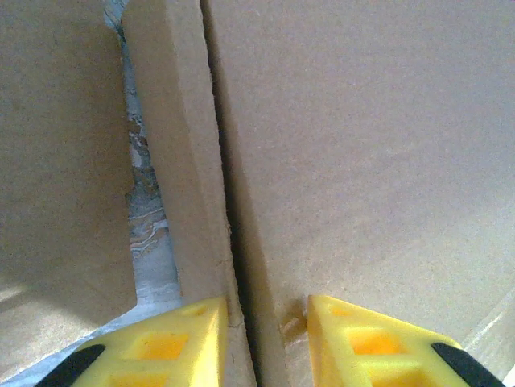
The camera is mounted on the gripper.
The camera sees the cardboard at pixel (67, 274) at a depth of 11.4 centimetres.
To line the gripper up with the cardboard at pixel (67, 274), it needs to move 7.2 centimetres to the left.
